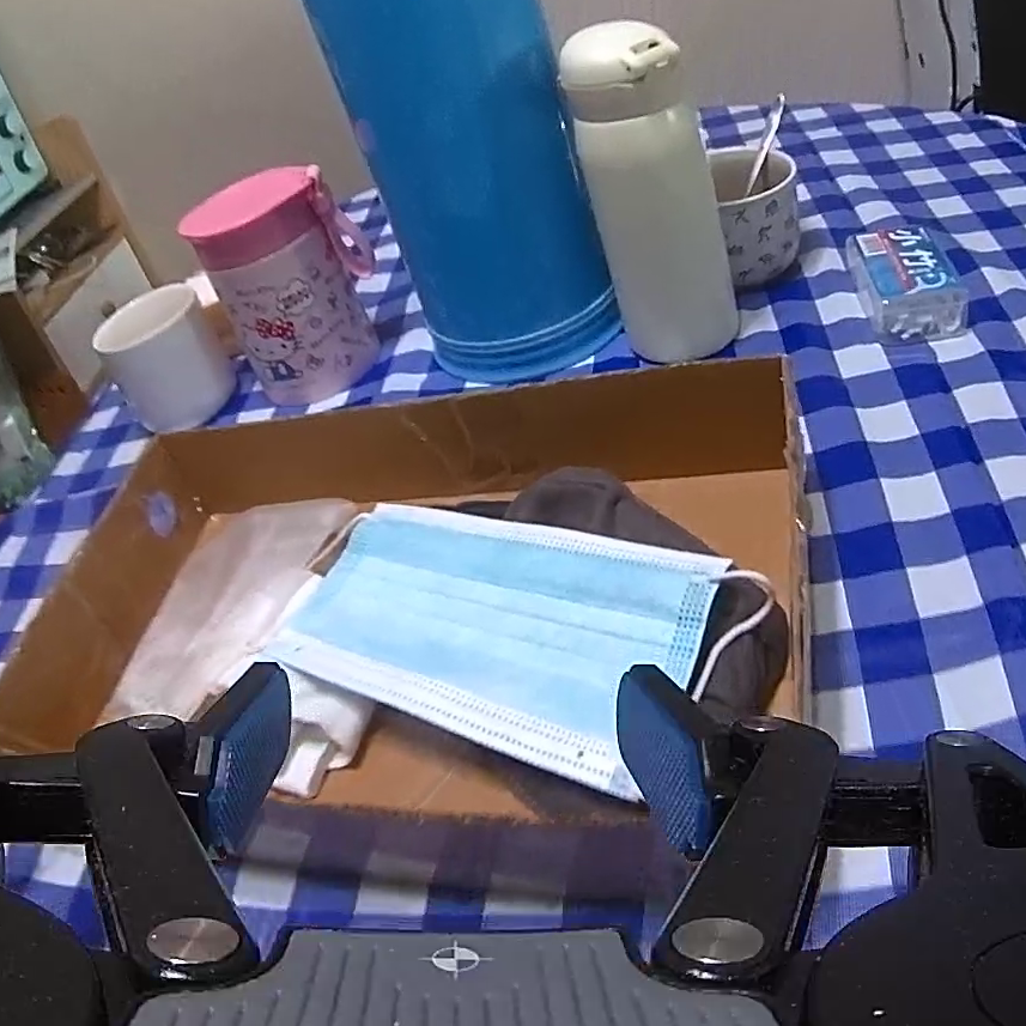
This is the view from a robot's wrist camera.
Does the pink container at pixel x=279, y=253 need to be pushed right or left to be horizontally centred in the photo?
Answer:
right
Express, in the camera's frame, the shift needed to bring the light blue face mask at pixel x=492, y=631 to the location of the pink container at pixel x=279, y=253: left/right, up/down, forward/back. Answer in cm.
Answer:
left by 12.2 cm, up by 19.4 cm, forward by 18.7 cm
